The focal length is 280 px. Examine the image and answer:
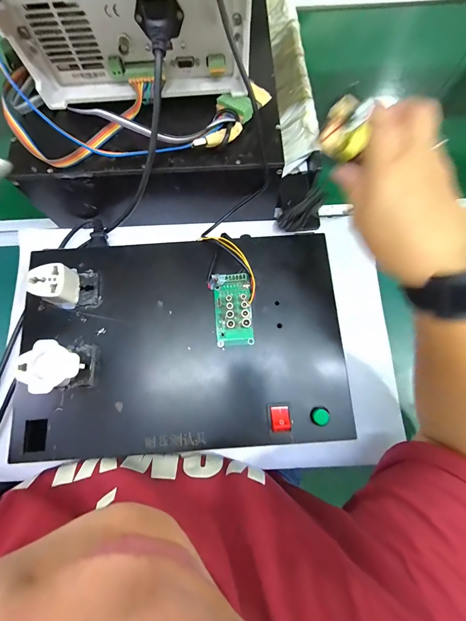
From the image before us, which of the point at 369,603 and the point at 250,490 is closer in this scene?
the point at 369,603

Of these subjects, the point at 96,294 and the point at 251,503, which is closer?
the point at 251,503

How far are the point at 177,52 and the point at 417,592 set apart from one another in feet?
1.498

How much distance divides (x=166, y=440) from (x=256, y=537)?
0.388 ft

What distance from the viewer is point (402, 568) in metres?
0.171

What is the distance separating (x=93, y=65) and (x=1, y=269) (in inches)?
11.66

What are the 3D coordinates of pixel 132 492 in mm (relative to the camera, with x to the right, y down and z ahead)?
(-90, 162, 251)

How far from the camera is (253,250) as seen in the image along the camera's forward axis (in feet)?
1.082

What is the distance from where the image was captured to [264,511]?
227mm

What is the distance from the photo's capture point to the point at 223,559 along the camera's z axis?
194 millimetres

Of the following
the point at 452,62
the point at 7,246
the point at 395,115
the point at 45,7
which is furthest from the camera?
the point at 452,62

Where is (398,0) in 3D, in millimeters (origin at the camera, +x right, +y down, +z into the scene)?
(302, -565, 512)

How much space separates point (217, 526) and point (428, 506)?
155 millimetres

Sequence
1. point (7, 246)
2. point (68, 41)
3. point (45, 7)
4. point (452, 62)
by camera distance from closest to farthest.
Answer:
point (45, 7)
point (68, 41)
point (7, 246)
point (452, 62)

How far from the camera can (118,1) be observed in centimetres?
24.0

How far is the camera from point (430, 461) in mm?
230

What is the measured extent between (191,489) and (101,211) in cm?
34.6

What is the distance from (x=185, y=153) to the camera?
30.1cm

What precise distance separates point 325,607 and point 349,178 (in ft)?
0.901

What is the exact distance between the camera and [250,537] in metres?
0.207

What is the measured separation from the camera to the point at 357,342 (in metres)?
0.422

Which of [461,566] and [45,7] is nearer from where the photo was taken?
[461,566]

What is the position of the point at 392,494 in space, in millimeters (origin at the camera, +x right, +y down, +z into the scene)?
(124, 143, 219)
